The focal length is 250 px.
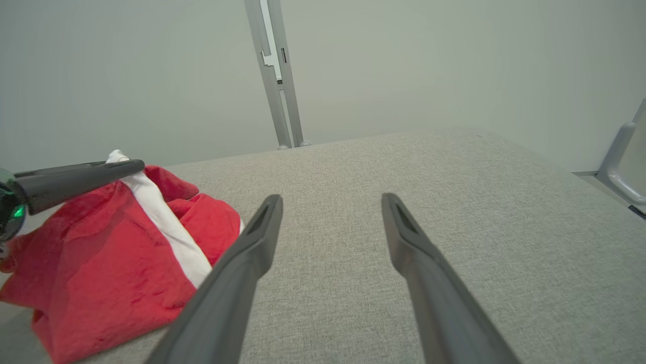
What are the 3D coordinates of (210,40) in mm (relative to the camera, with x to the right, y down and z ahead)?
(-279, -347, 602)

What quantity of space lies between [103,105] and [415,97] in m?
0.867

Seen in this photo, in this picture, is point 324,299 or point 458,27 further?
point 458,27

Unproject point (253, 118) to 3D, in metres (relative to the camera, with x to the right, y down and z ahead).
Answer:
(-0.200, -0.180, 0.713)

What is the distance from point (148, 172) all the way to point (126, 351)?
0.480 feet

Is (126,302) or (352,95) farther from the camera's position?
(352,95)

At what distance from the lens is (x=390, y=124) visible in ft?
2.463

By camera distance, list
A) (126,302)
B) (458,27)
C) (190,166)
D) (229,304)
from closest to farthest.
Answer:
(229,304) < (126,302) < (190,166) < (458,27)

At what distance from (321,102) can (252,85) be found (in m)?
0.192

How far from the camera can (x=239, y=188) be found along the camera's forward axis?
33.8 cm

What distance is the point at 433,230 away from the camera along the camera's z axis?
24.1 centimetres

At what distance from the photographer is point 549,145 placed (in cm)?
80.6

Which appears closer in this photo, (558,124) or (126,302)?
(126,302)

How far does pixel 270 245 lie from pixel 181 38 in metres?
0.706

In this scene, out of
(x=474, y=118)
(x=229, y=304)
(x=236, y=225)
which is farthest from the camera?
(x=474, y=118)

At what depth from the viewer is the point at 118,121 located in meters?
0.678

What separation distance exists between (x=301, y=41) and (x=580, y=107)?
869mm

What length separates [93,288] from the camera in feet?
0.565

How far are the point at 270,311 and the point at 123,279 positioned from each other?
11.2 centimetres

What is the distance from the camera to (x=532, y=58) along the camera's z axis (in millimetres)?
657

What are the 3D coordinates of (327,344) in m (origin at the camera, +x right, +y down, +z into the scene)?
(0.003, 0.113, 0.171)

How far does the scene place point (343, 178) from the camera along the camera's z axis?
332mm

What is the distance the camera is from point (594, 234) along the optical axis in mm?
216
